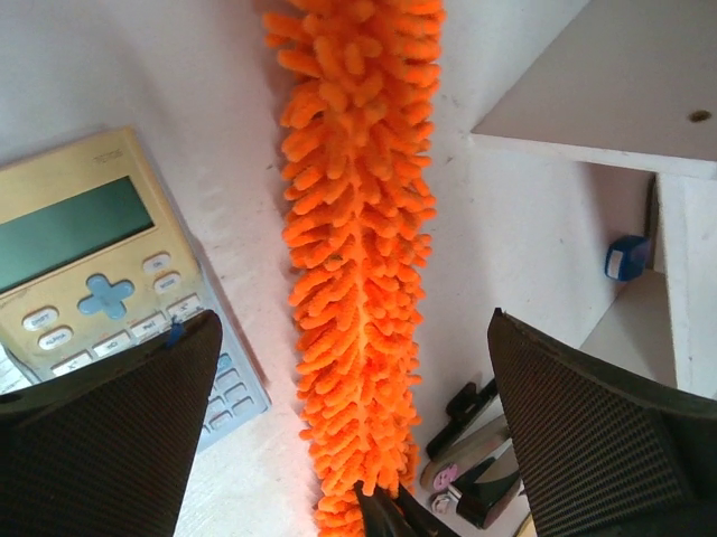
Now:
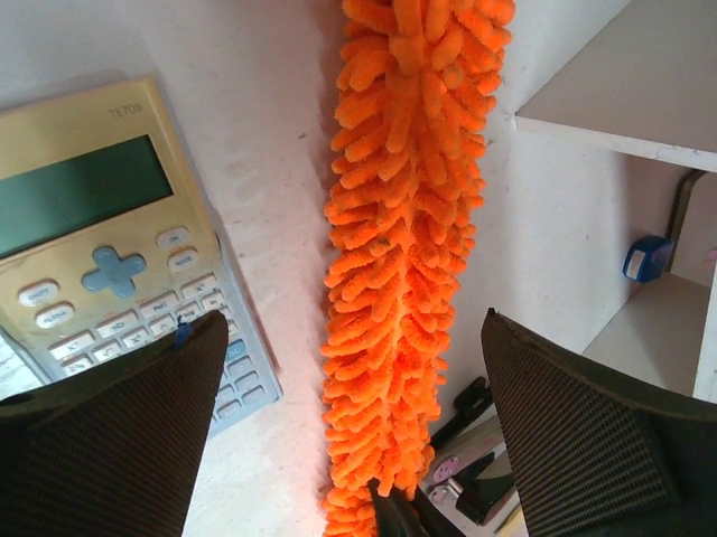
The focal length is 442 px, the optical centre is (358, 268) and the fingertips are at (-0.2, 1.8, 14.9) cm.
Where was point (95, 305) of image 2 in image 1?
[91, 327]
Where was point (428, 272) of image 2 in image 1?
[379, 281]
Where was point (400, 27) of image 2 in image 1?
[325, 73]
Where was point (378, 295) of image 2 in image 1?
[340, 307]
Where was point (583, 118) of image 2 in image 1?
[536, 131]
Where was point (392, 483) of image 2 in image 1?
[375, 483]
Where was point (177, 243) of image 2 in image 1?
[161, 268]
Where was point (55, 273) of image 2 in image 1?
[54, 300]
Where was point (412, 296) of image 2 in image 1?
[369, 304]
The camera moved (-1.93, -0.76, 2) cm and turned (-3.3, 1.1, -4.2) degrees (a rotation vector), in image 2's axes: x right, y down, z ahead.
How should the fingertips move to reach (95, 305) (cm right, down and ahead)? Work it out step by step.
Same point in image 1: (91, 327)
Lens distortion: small
Corrected for the turn = (91, 327) rotated by (3.3, -1.1, 4.2) degrees = (78, 282)
Shift in y = 282 - 305 = -23 px
Pixels from centre = 282 - 268 = 14 px
Depth = (focal length * move down - pixels from centre * move ahead) / shift = (442 * (-0.76) - 14 * 2) / (-23) = (-335.92 - 28) / (-23) = -363.92 / (-23) = 15.8 cm
Right of the camera = (x - centre x) * depth / focal length = (95 - 358) * 15.8 / 442 = -9.4 cm
Down from the camera = (y - centre y) * depth / focal length = (305 - 268) * 15.8 / 442 = 1.3 cm
From the fingertips = (right, down, depth) - fingertips = (-9.4, 1.3, 15.8) - (-0.2, 1.8, 14.9) = (-9.2, -0.5, 0.9) cm
Between the fingers? no
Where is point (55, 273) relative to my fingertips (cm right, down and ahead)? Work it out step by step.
Same point in image 1: (54, 300)
Lens distortion: small
Corrected for the turn = (54, 300) rotated by (3.3, -1.1, 4.2) degrees = (41, 252)
Shift in y = 252 - 273 = -21 px
Pixels from centre = 252 - 268 = -16 px
Depth = (focal length * move down - pixels from centre * move ahead) / shift = (442 * (-0.76) - (-16) * 2) / (-21) = (-335.92 - (-32)) / (-21) = -303.92 / (-21) = 14.5 cm
Right of the camera ~ -10.1 cm
Down from the camera ~ 0.2 cm
From the fingertips = (right, down, depth) - fingertips = (-10.1, 0.2, 14.5) - (-0.2, 1.8, 14.9) = (-9.9, -1.6, -0.4) cm
Between the fingers? no
